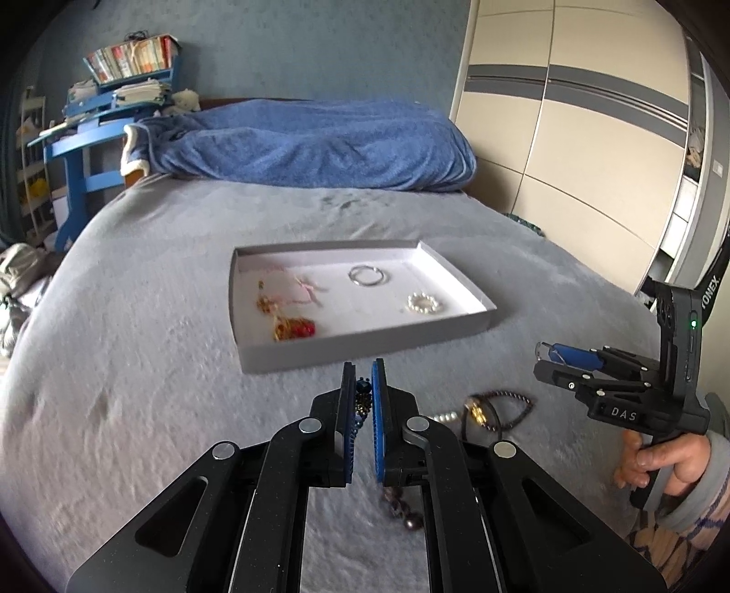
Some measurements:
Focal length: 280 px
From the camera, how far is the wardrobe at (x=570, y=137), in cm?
97.7 centimeters, roughly.
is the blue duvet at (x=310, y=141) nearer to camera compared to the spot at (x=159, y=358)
no
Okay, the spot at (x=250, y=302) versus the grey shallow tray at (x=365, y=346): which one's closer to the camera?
It's the grey shallow tray at (x=365, y=346).
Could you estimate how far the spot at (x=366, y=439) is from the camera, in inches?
I'd say 7.7 inches.
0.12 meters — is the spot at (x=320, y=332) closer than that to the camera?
no
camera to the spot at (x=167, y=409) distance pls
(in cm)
Around 17.6 centimeters.
